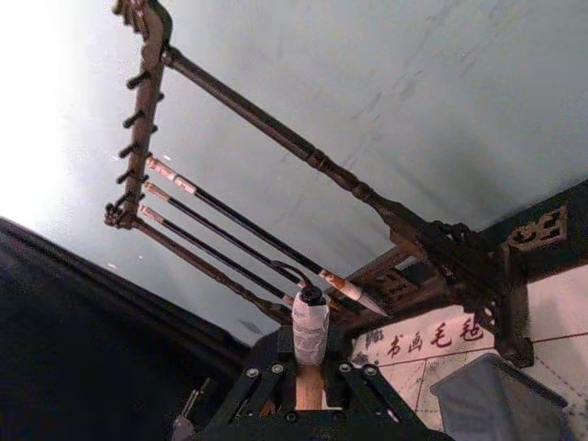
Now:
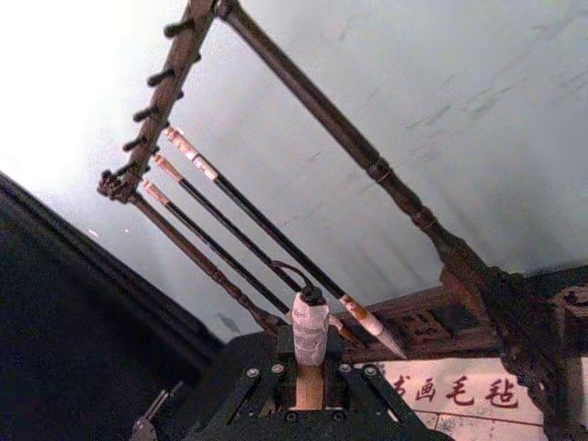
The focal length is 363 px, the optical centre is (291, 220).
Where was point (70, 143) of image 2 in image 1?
[74, 187]
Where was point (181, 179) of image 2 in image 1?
[169, 198]
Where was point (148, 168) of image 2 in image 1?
[143, 195]
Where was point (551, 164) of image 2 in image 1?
[475, 126]
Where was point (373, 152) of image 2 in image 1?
[308, 146]
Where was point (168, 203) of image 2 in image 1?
[163, 221]
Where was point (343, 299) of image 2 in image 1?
[321, 274]
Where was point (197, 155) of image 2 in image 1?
[177, 176]
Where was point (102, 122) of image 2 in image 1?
[99, 163]
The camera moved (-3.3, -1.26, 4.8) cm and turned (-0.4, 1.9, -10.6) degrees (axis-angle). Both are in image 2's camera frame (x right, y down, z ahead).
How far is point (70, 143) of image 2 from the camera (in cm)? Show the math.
In image 1: (74, 187)
Lens distortion: small
Corrected for the turn = (74, 187) rotated by (0.4, -1.9, 10.6) degrees = (67, 142)
Shift in x = 67 − 70 = -3 px, too small to triangulate
Estimated depth ≈ 64.1 cm
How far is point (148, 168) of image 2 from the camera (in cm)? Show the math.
In image 1: (143, 195)
Lens distortion: small
Corrected for the turn = (143, 195) rotated by (0.4, -1.9, 10.6) degrees = (136, 164)
Shift in x = 136 − 148 = -12 px
Pixels from centre = 136 − 291 = -155 px
Depth = (focal length × move right − pixels from centre × move ahead) ÷ shift = (363 × (-3.3) − (-155) × 4.8) ÷ (-12) = (-1197.9 − (-744)) ÷ (-12) = -453.9 ÷ (-12) = 37.8 cm
